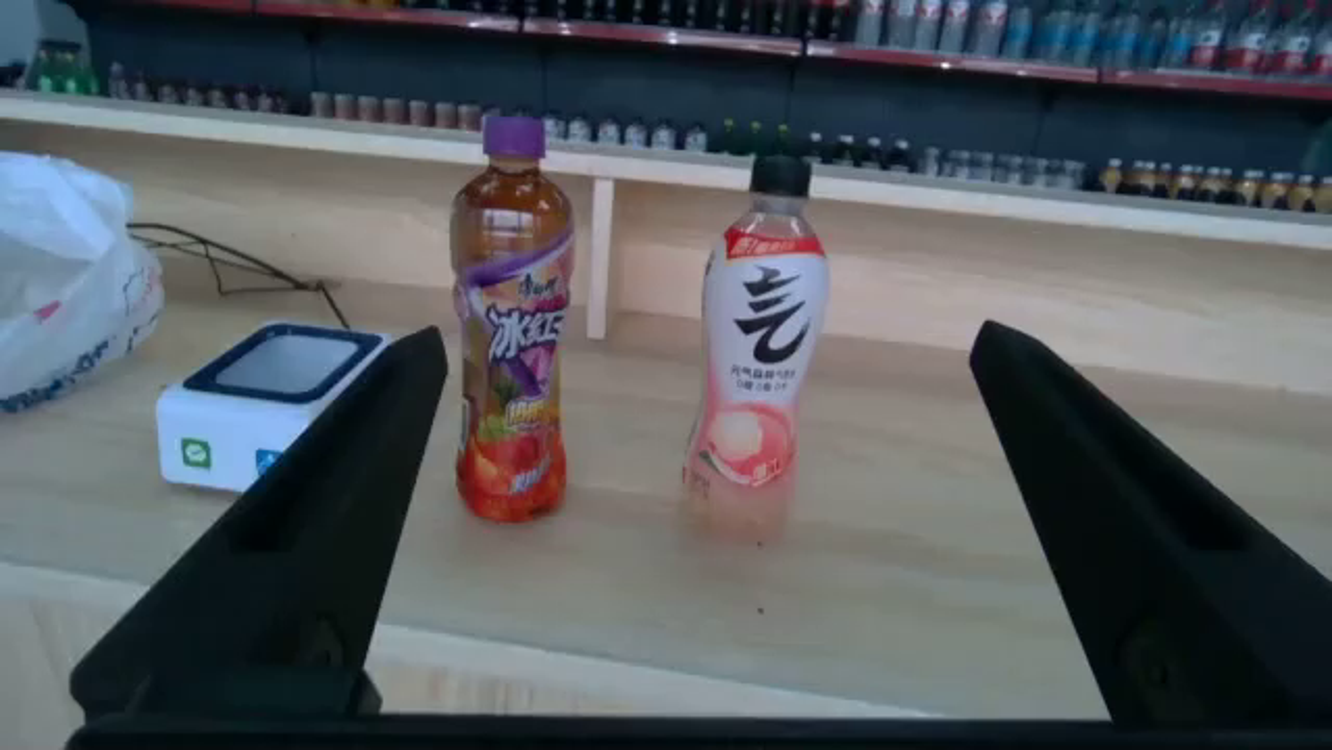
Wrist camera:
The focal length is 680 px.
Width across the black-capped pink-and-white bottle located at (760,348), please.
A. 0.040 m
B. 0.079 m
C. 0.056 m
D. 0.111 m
C
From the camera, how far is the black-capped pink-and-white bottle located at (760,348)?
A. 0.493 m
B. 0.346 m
B
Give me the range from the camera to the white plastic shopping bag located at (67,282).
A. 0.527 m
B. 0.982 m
A
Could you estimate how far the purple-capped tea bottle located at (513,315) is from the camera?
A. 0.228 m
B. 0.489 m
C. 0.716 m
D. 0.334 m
D
